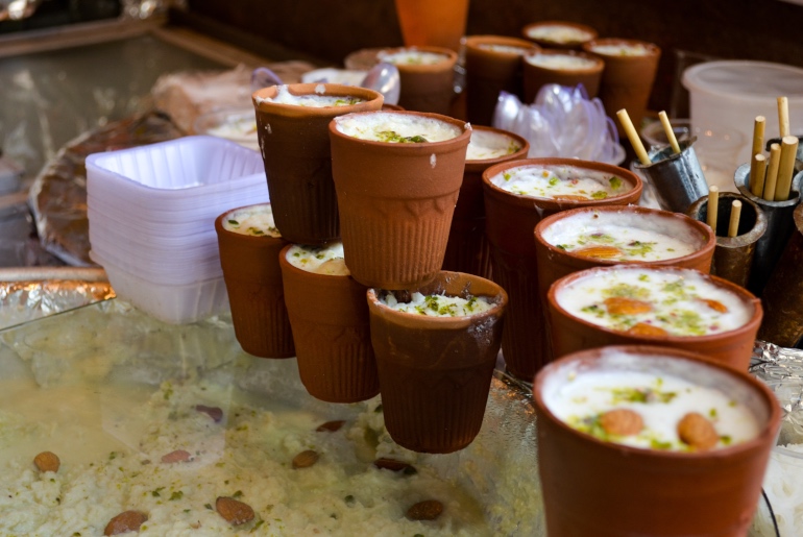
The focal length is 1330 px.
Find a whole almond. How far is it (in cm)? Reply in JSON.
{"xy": [626, 306], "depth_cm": 49.9}
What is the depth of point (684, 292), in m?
0.51
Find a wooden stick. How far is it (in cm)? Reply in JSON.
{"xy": [785, 168], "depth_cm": 60.4}
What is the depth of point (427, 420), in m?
0.59
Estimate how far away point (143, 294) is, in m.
0.70
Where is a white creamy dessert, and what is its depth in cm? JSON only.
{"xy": [647, 406], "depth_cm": 45.9}
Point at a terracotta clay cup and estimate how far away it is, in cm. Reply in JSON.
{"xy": [522, 254], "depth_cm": 59.1}
